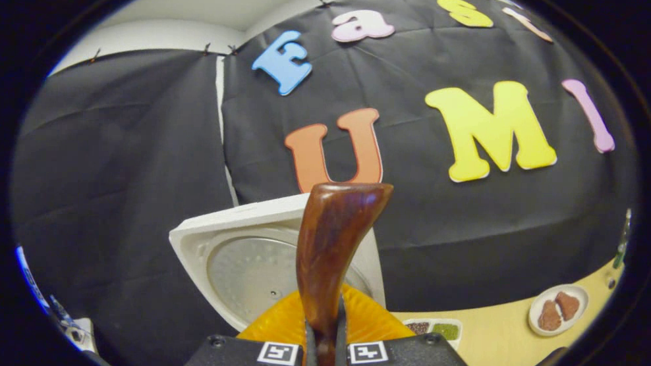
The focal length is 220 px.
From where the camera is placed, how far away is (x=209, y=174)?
30.04 inches

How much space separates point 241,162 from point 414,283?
2.451 feet

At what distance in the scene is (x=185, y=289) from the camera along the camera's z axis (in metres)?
0.565

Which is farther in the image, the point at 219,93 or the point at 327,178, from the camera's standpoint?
the point at 219,93

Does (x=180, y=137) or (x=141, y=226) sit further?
(x=180, y=137)

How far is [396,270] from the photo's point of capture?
0.534 m

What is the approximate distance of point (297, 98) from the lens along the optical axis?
66.8 centimetres

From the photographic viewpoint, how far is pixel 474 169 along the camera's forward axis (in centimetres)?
46.9

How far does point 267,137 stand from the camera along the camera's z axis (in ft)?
2.300

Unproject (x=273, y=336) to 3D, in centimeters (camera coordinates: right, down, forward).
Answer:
(-2.5, 8.2, 7.3)

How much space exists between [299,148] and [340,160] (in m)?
0.139

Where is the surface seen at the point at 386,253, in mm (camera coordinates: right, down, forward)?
(174, 223, 546)

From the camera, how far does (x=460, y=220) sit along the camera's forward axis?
1.575ft

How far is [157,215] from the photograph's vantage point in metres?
0.574

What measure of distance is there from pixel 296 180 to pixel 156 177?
540 millimetres

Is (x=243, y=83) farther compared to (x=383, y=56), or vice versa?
(x=243, y=83)

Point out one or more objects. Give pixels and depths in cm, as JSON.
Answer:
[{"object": "wooden spoon", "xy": [333, 250], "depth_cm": 8.0}]

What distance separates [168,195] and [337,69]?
781 millimetres
